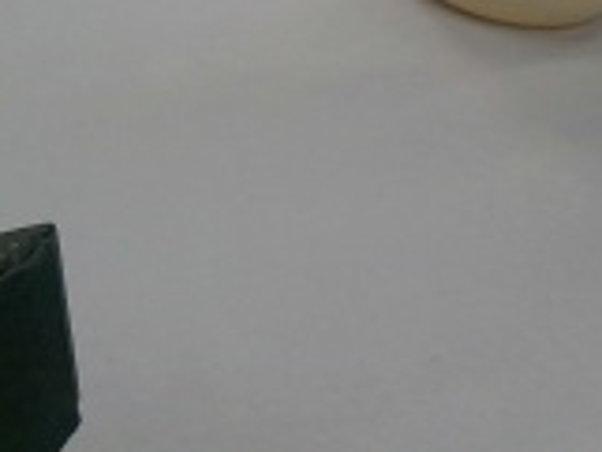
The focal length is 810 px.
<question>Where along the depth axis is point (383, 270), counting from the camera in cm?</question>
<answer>About 21.6 centimeters</answer>
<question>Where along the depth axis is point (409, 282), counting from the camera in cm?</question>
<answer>About 21.3 centimeters</answer>
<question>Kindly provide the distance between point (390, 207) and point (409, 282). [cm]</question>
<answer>About 3.3 centimeters</answer>
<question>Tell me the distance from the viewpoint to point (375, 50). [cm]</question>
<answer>About 32.3 centimeters</answer>
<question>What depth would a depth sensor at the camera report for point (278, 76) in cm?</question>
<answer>About 29.9 centimeters</answer>
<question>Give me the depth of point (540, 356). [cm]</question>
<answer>About 19.4 centimeters</answer>
